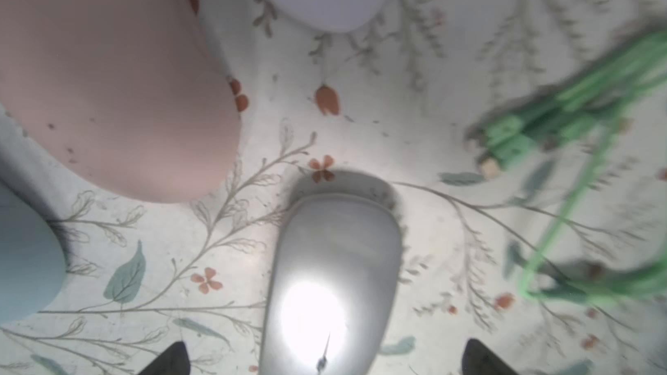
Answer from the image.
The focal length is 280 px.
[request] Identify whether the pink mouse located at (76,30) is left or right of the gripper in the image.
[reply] Left, no doubt.
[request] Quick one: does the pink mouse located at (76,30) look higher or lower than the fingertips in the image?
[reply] The pink mouse located at (76,30) is higher in the image.
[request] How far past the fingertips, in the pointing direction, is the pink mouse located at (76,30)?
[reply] 15 mm along the approach axis.
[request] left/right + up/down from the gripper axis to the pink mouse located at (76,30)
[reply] Move 60 mm left and 92 mm up.
